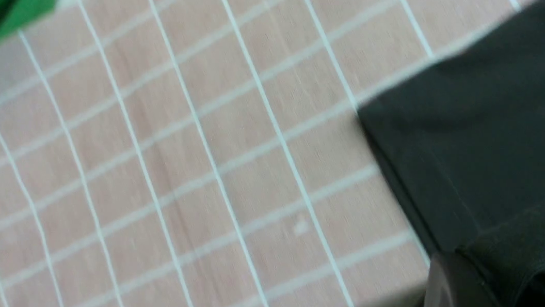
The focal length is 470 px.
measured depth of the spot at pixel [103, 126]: 0.316 metres
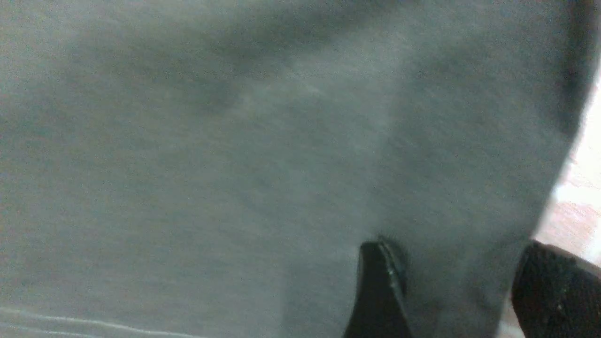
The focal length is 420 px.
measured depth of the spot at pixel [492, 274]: 0.125 metres
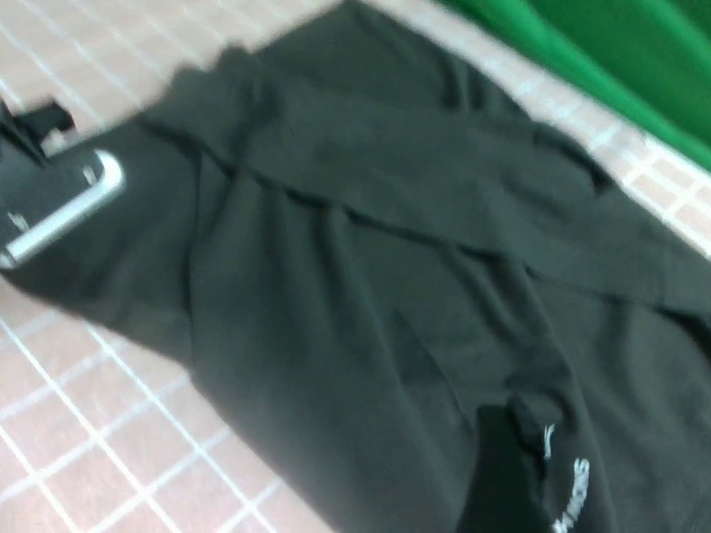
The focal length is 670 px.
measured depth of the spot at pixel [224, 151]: 0.575 metres
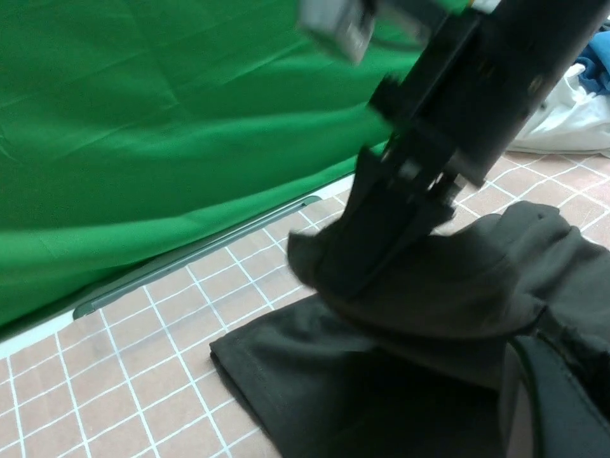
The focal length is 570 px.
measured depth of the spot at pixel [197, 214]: 0.647 metres
